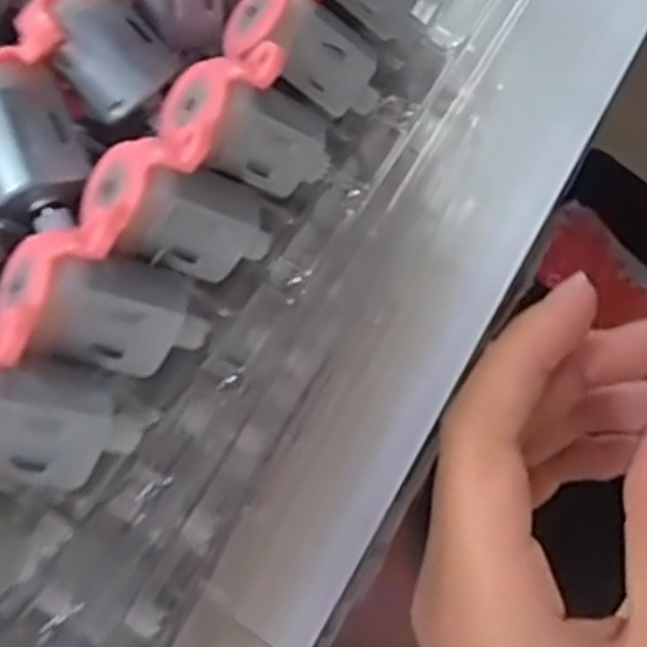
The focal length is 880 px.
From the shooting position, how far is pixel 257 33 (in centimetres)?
16.4

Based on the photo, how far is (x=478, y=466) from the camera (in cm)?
19.2

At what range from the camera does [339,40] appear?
169mm

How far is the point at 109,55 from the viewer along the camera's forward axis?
15.7cm

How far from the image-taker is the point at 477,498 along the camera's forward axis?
0.190 metres

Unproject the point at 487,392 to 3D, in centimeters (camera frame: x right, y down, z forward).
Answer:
(3.5, 1.4, 19.7)

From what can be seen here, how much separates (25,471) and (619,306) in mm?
1125

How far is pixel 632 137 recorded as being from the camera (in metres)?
1.387

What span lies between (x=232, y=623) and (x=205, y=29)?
0.539 ft

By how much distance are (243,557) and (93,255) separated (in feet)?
0.518

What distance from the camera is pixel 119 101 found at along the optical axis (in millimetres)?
159

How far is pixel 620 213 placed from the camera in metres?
1.189

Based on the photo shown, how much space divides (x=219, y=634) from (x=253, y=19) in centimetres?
16.9

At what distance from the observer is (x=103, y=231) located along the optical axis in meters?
0.141

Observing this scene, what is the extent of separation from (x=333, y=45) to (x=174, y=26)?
3.2 centimetres

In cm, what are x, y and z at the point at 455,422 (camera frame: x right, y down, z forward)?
(2.8, 2.0, 19.9)

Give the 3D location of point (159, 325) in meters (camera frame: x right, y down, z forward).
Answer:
(-0.028, 0.000, 0.149)

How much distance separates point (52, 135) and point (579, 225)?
1.159m
